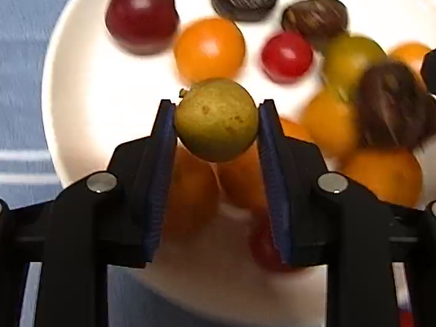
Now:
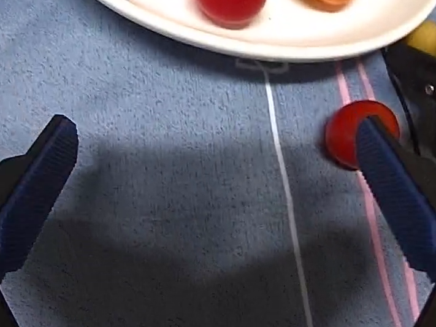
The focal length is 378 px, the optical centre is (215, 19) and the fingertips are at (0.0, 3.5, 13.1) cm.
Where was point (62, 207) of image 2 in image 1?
out of view
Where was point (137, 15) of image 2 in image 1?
[193, 305]
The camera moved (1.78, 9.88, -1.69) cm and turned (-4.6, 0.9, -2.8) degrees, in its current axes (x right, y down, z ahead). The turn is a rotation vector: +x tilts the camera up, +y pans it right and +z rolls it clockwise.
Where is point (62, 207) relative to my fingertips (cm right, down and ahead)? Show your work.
Same point in image 1: out of view, so can't triangulate
Estimated depth ≈ 12.1 cm
Right of the camera ≈ -5.8 cm
Down from the camera ≈ 7.0 cm
Offset = (right, down, depth) - fingertips = (-5.8, 7.0, 12.1) - (0.0, 3.5, 13.1) = (-5.8, 3.5, -1.0) cm
Is that point where the fingertips would close? no
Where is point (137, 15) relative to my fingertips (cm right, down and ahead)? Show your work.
Same point in image 1: (193, 305)
Lens distortion: too large to triangulate
Estimated depth ≈ 13.4 cm
Right of the camera = (x - centre x) * depth / focal length = (137 - 215) * 13.4 / 378 = -2.8 cm
Down from the camera = (y - centre y) * depth / focal length = (15 - 19) * 13.4 / 378 = -0.1 cm
Offset = (right, down, depth) - fingertips = (-2.8, -0.1, 13.4) - (0.0, 3.5, 13.1) = (-2.8, -3.6, 0.3) cm
Is that point where the fingertips would close? no
